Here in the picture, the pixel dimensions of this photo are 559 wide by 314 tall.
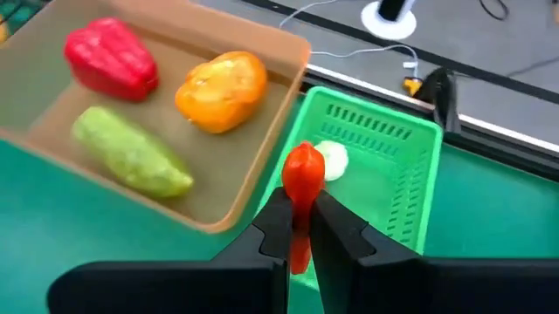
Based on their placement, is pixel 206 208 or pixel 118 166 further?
pixel 206 208

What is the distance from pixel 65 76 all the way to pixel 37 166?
0.324 ft

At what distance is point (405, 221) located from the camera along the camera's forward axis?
8.58 inches

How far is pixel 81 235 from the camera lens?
245 mm

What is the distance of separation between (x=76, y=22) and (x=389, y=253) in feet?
1.199

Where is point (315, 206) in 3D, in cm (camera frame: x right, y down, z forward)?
(1.3, 1.7, 9.5)

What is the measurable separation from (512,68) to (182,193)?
1833 millimetres

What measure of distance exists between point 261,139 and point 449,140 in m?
0.188

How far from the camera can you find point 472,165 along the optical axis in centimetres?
27.8

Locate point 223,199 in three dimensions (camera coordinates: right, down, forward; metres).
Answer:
(-0.050, 0.040, 0.259)

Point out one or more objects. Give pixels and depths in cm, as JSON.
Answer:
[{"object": "green bin", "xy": [410, 188], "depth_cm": 23.2}, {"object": "small red chilli", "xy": [304, 174], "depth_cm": 9.7}]

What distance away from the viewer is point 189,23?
0.300m

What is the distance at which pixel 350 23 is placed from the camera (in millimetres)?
1570

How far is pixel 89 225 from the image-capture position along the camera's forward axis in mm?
248

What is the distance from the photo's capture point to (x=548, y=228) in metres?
0.252

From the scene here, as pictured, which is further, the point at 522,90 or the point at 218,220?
the point at 522,90

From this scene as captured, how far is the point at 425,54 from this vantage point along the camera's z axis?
4.856 feet
